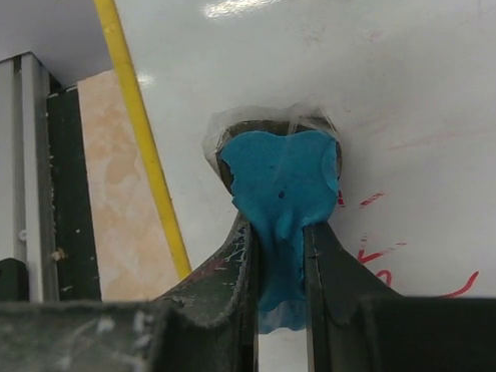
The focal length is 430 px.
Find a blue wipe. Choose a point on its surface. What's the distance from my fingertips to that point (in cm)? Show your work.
Where the fingertips would meet: at (291, 219), depth: about 14.9 cm
Blue wipe: at (283, 166), depth: about 11.6 cm
Forward = object depth - fingertip depth = 11.6 - 14.9 = -3.3 cm
Right of the fingertips: about -0.1 cm
Down from the fingertips: about -1.8 cm
Distance = sqrt(forward^2 + right^2 + down^2) = sqrt((-3.3)^2 + (-0.1)^2 + (-1.8)^2) = 3.8 cm
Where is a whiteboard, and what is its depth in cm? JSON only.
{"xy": [492, 131], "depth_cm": 13.2}
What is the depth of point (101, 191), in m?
0.344
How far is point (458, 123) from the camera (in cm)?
13.1
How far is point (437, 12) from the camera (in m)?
0.114
